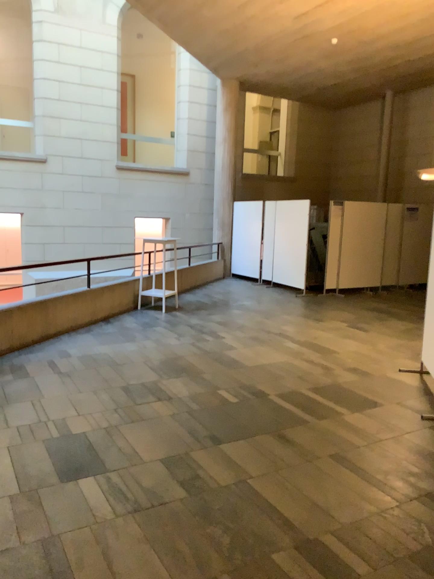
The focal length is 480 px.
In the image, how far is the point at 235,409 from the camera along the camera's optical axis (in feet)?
12.9

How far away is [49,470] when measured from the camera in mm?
2896

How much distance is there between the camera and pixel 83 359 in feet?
16.3

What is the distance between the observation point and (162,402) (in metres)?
4.01

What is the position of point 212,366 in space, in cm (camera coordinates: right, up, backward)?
(-4, -86, -497)

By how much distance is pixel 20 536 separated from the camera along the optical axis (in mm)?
2314

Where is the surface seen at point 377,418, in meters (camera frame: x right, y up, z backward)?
(1.28, -1.07, -3.81)

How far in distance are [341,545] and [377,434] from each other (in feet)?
4.38

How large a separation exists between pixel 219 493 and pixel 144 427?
0.98m

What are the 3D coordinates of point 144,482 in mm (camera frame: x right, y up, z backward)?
(-418, -1163, -2818)

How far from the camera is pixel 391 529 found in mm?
2467

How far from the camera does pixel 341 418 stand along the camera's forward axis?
379cm

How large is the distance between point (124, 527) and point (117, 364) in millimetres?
2579

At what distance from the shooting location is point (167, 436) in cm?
340

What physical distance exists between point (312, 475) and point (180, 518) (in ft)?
2.95

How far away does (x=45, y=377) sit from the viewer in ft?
14.5
